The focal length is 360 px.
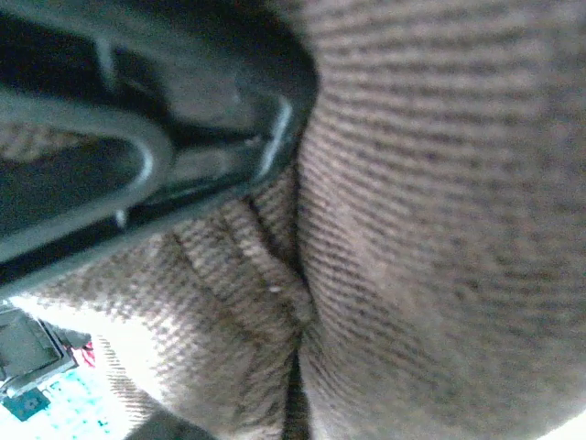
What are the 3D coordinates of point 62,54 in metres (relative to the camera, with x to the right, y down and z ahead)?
(-0.016, -0.012, 0.025)

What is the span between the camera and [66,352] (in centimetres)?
39.0

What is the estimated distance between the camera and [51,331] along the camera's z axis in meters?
0.382

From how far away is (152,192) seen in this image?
3.4 cm

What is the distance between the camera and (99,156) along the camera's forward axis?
0.032 metres

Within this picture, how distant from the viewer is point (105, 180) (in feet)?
0.106

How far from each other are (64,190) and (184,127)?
12 millimetres

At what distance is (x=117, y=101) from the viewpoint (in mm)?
26

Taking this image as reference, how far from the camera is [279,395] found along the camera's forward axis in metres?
0.061

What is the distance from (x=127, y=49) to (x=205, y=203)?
0.017 metres

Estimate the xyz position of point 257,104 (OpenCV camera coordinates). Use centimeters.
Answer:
(-0.4, -1.1, 3.4)

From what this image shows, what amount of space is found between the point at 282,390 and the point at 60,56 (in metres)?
0.056

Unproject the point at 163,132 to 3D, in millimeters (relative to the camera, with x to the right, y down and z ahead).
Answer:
(-11, -7, 30)

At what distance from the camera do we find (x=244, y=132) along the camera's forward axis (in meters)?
0.036

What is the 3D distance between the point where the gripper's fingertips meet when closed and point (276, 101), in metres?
0.076

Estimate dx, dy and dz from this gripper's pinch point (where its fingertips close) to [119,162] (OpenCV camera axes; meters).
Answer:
(-0.018, -0.040, -0.063)

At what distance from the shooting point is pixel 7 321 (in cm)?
35.6
